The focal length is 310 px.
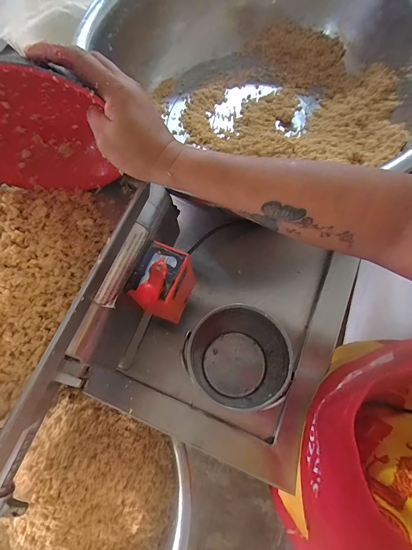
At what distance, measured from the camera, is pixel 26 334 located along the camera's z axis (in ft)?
0.920

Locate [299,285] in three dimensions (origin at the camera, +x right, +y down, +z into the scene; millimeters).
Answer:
(175, 20, 571)

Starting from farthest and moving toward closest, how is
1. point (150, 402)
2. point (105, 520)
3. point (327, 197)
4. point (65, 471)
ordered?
point (105, 520), point (65, 471), point (150, 402), point (327, 197)

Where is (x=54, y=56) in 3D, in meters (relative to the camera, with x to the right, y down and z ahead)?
(-0.120, -0.173, 0.241)

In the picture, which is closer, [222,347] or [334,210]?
[334,210]

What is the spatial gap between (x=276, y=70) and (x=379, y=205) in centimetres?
67.7

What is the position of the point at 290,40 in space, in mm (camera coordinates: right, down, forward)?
(201, -557, 727)

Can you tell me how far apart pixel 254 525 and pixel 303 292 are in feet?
3.269

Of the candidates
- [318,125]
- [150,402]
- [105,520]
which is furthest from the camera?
[318,125]

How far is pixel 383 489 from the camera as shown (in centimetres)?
21.0

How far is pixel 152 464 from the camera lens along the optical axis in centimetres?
67.6

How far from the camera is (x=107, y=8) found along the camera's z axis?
0.577 m

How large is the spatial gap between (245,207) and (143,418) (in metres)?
0.374

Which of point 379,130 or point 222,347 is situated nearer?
point 222,347

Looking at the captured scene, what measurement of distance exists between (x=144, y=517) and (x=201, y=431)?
1.119 ft

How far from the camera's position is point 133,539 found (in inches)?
25.22

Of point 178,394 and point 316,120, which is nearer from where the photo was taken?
point 178,394

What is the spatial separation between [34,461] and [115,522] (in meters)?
0.207

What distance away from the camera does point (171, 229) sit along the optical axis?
1.744 feet

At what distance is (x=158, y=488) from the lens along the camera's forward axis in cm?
68.0

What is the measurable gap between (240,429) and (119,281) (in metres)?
0.302

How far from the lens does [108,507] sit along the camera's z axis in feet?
1.981

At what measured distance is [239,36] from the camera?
746 mm
